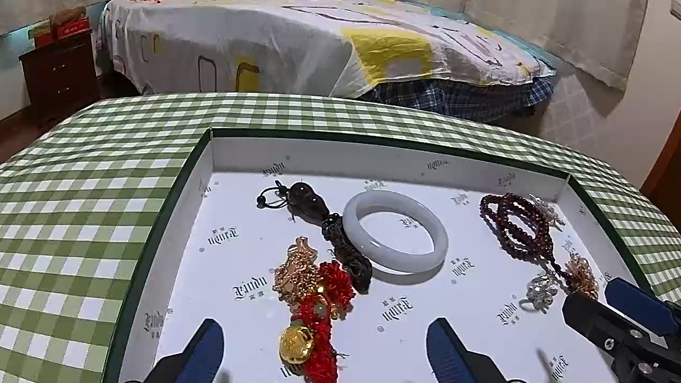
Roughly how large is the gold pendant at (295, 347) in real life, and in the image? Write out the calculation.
Physical size ≈ 1.7 cm
Endpoints: (295, 325), (295, 364)
Size in pixels = 364 - 325 = 39 px
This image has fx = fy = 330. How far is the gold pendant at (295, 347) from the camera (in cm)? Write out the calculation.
Depth = focal length * physical size / size in pixels = 330 * 1.7 / 39 = 14.4 cm
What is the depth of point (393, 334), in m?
0.156
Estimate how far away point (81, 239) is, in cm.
17.4
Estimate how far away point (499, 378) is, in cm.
7.6
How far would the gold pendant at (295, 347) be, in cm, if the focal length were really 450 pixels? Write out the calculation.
Depth = focal length * physical size / size in pixels = 450 * 1.7 / 39 = 19.6 cm
